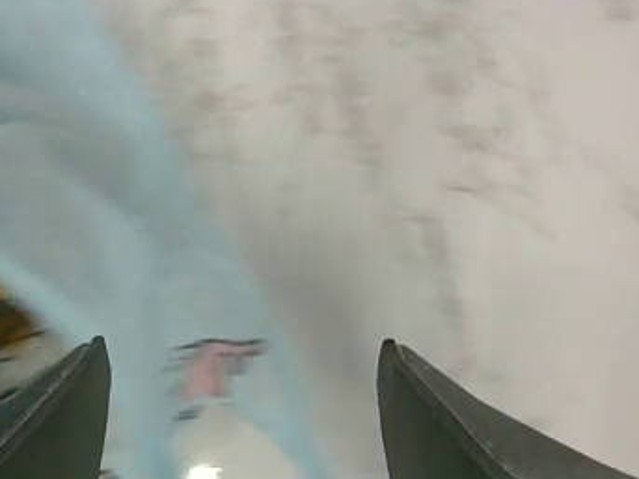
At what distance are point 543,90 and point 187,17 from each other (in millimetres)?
209

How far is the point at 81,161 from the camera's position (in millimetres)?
323

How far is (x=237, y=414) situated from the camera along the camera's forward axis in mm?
356

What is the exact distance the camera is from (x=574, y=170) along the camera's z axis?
0.37 m

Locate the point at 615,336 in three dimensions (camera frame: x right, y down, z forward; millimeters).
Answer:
(134, 44, 343)

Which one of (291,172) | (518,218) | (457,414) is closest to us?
(457,414)

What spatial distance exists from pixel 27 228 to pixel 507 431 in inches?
8.80

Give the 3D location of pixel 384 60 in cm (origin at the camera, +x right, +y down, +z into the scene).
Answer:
(3.5, -9.8, 40.8)

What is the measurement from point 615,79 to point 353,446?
8.91 inches

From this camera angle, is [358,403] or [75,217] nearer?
[75,217]

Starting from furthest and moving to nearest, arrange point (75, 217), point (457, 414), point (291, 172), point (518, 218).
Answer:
point (291, 172)
point (518, 218)
point (75, 217)
point (457, 414)

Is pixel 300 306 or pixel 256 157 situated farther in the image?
pixel 256 157

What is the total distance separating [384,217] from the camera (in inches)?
14.90

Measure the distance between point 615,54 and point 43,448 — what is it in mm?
368

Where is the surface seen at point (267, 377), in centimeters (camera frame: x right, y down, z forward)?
(-2.6, 6.9, 36.0)

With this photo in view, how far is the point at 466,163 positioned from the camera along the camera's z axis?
0.38 m

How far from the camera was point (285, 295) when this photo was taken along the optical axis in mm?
372

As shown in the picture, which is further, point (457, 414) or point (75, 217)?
point (75, 217)

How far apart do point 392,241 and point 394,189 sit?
29mm

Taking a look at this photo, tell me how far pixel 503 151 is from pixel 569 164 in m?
0.03

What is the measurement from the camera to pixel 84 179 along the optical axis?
0.31 m

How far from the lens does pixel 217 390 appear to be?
0.33 m

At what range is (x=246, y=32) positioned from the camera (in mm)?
428
